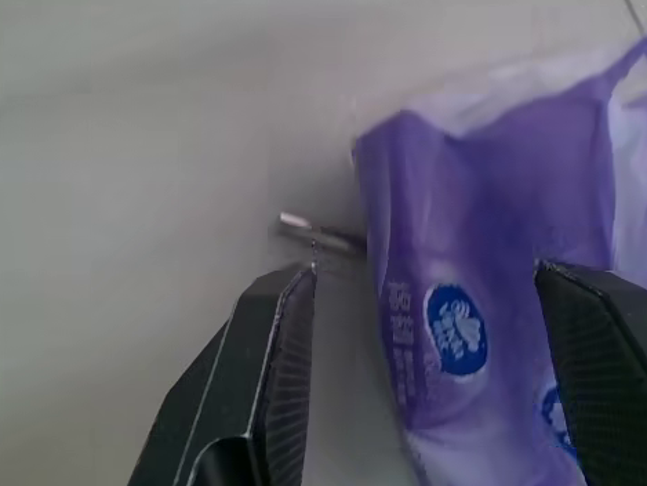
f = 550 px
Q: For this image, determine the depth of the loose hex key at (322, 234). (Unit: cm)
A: Approx. 16.2 cm
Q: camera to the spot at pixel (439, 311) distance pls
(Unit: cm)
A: Approx. 13.5 cm
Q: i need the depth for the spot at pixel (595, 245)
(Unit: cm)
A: Approx. 13.2 cm
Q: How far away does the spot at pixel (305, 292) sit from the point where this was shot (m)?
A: Approx. 0.093 m
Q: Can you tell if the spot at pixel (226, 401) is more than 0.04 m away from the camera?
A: Yes
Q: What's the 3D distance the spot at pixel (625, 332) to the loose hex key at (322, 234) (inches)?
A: Approx. 4.1 in
